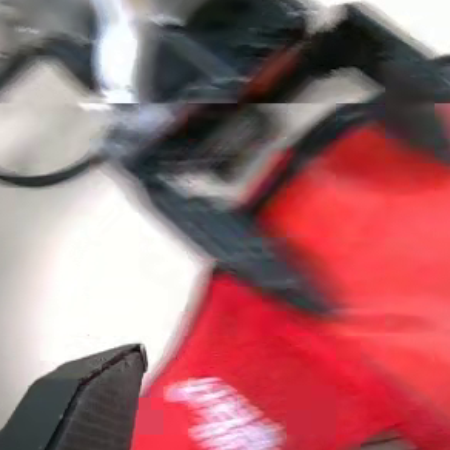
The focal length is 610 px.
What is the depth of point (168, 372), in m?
0.202
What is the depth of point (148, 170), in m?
0.199
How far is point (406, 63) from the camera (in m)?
0.211
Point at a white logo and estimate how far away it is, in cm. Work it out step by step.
Location: (233, 430)
Edges: (197, 442), (244, 399)
Span in the image = sqrt((244 - 197)^2 + (442 - 399)^2) = 64 px
Real span: about 2.0 cm
Depth = focal length * real span / span in the image = 610 * 2.0 / 64 = 19.1 cm
